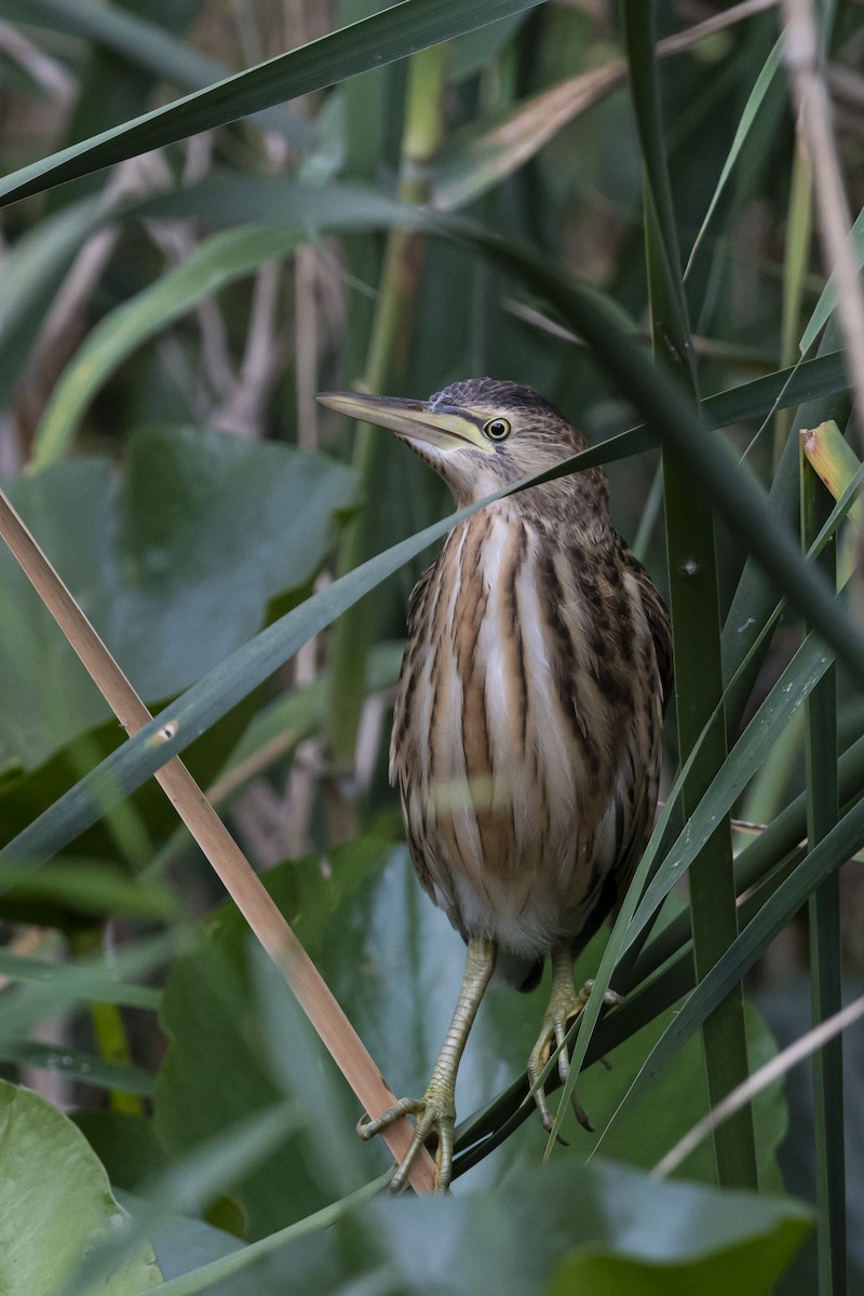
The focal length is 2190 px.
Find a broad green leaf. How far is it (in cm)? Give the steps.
Location: (394, 1025)
Opposite edges: (166, 989), (783, 1108)
Apparent size = √((783 − 166)² + (1108 − 989)²) = 628 px
Actual size ≈ 23.0 cm
Distance from the camera = focal length × actual size / apparent size = 2190 × 23.0 / 628 = 80.2 cm
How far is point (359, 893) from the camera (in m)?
0.826
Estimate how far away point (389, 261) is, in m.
0.911
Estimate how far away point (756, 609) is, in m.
0.599
